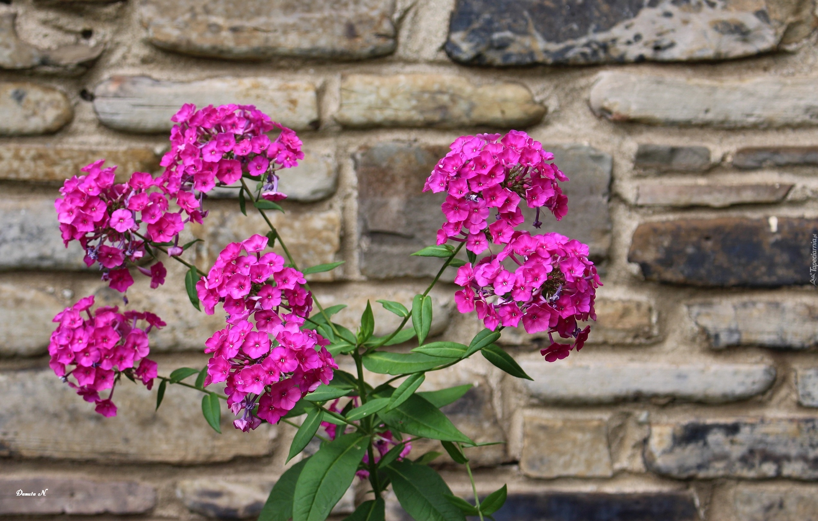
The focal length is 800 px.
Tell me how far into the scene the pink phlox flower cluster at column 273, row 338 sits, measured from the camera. 617 millimetres.
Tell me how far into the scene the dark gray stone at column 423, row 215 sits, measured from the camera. 904 millimetres.
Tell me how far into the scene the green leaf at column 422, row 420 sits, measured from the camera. 682 millimetres.
